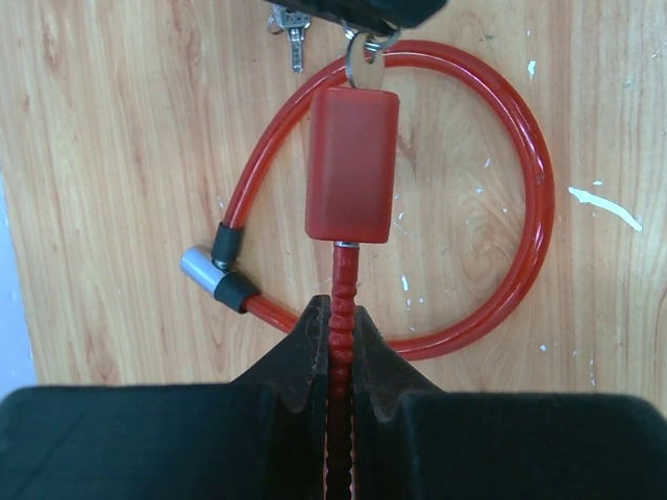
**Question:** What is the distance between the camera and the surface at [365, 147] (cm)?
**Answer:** approx. 8.7cm

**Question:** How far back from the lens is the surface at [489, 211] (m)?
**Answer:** approx. 0.225m

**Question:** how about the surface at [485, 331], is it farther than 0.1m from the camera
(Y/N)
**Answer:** Y

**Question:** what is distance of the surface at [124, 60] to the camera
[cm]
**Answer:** approx. 36.8cm

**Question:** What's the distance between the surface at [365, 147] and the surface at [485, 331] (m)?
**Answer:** approx. 0.167m

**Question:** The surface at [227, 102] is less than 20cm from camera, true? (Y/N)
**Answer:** N

